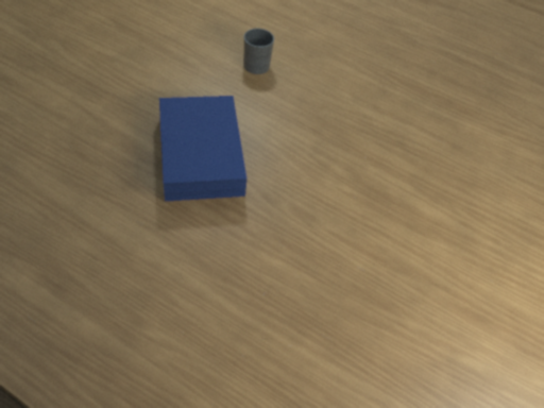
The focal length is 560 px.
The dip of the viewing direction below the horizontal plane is 52°.
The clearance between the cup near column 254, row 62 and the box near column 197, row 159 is 10.3 centimetres.
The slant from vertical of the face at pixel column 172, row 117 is 90°.
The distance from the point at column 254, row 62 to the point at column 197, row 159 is 24.6 centimetres.
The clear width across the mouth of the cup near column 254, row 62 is 4.6 centimetres.
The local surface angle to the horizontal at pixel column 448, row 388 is 0°.
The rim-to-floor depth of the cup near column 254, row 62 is 5.3 centimetres.
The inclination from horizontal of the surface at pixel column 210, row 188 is 90°.
